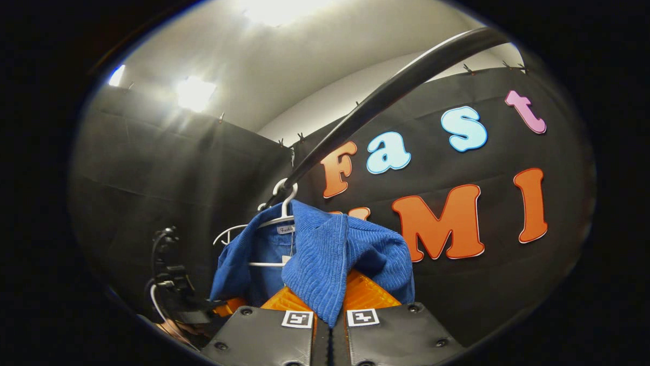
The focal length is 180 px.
Depth to the black rail at [390, 91], please. In cm, please.
Answer:
10.1
Depth to the spot at [358, 197], please. In cm, please.
Answer:
85.5
Depth to the spot at [258, 160], please. In cm, please.
Answer:
114.7
Depth to the spot at [275, 113], please. In cm, please.
Answer:
266.0
